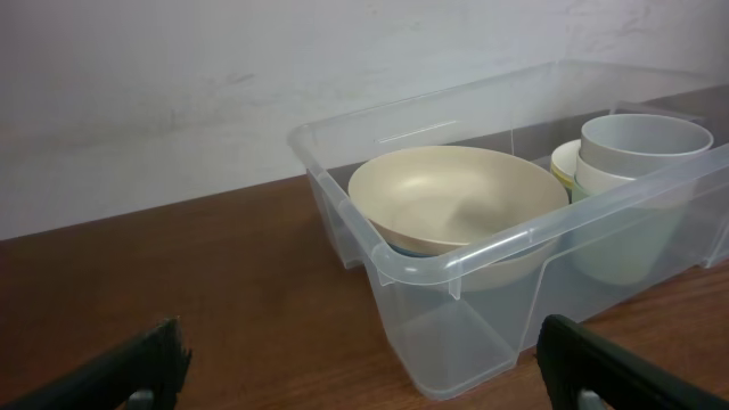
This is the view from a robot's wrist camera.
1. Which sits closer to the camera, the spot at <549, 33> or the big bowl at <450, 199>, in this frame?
big bowl at <450, 199>
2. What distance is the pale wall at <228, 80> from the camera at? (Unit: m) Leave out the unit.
0.541
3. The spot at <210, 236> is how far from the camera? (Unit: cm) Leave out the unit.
49.5
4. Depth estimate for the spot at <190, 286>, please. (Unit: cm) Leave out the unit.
40.5
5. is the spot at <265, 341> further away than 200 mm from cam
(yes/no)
Yes
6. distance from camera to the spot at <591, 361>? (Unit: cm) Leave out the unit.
7.4
